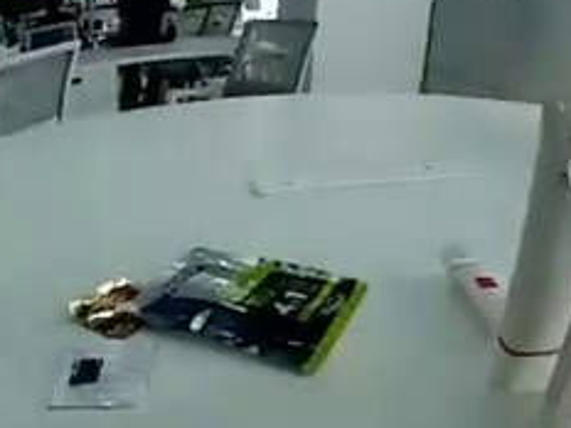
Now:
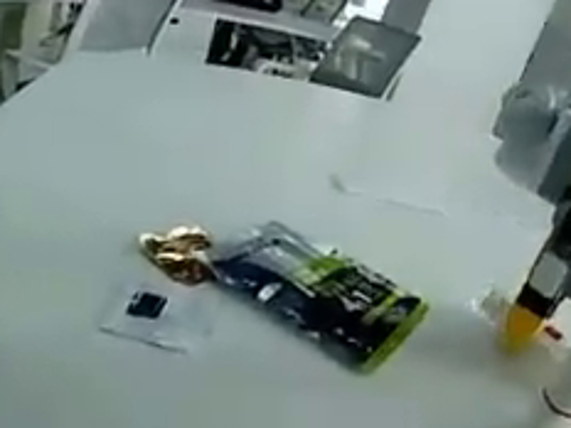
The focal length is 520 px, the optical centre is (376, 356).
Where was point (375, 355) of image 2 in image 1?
[318, 351]
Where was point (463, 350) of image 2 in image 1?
[416, 316]
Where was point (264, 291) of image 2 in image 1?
[195, 321]
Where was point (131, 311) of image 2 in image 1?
[73, 381]
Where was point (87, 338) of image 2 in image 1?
[40, 418]
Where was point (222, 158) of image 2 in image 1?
[139, 202]
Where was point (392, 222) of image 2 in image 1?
[318, 211]
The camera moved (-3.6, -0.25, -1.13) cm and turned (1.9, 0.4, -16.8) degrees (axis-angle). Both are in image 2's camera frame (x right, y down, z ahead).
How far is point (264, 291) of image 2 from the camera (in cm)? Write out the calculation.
In image 1: (195, 321)
Lens distortion: too large to triangulate
Depth by eye ≈ 35.3 cm
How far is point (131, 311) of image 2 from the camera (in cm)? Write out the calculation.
In image 1: (73, 381)
Lens distortion: too large to triangulate
Depth by eye ≈ 29.8 cm
